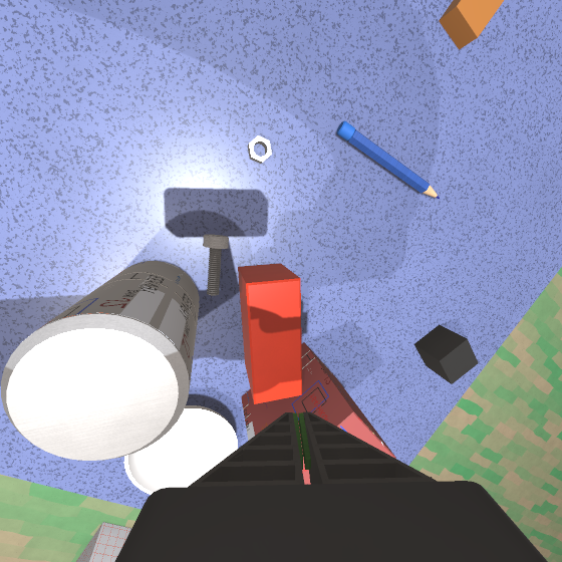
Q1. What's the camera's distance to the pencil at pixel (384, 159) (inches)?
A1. 9.0

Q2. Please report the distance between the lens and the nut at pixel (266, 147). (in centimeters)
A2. 20.6

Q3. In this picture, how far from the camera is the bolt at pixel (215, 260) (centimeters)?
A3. 21.2

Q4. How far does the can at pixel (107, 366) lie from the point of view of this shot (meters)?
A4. 0.104

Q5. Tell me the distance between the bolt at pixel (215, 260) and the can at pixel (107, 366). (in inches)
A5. 4.7

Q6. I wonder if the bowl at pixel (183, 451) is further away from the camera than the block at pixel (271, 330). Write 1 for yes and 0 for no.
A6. 1

